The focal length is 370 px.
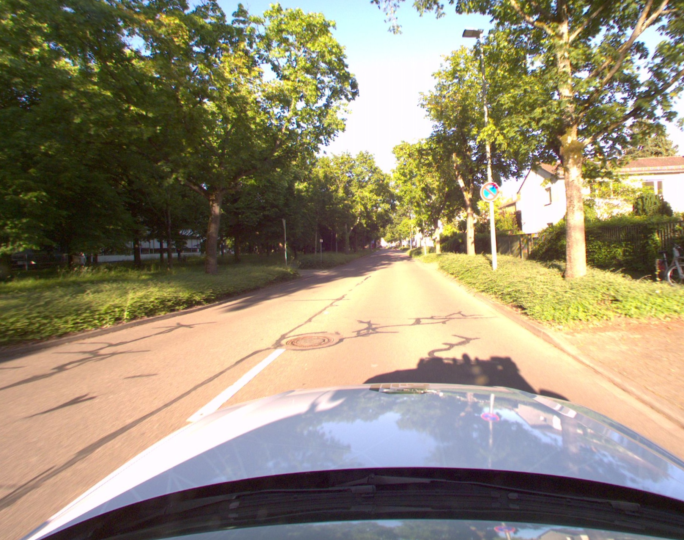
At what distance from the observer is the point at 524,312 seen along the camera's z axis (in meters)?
7.01

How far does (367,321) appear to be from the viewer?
748 cm

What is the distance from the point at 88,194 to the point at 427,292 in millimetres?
17872

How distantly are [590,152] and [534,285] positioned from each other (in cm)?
425

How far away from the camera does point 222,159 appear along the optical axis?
47.1 feet

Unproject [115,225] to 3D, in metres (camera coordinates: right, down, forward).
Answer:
(-11.24, -2.30, 20.39)

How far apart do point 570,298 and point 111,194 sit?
21512mm

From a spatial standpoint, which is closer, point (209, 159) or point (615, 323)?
point (615, 323)

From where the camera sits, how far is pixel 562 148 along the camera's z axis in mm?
7362

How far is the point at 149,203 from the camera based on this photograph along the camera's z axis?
27.4m

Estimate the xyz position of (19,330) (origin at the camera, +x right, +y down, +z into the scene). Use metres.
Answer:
(-6.02, 1.09, 8.07)

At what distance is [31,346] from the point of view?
807 cm

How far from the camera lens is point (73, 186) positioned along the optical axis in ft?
58.4

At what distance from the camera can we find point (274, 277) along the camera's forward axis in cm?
1686

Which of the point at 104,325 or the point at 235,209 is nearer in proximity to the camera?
the point at 104,325

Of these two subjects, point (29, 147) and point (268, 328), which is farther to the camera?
point (29, 147)

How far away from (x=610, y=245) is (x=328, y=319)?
1097 cm

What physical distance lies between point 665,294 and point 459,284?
7.62 meters

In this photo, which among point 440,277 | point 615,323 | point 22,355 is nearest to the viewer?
point 615,323

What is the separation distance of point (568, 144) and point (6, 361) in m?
11.4

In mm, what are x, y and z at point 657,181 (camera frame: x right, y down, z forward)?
(25006, -6799, 25468)

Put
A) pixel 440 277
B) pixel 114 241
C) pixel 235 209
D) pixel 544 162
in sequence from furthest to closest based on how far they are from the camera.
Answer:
pixel 235 209 > pixel 114 241 > pixel 440 277 > pixel 544 162

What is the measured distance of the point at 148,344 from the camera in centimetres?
732
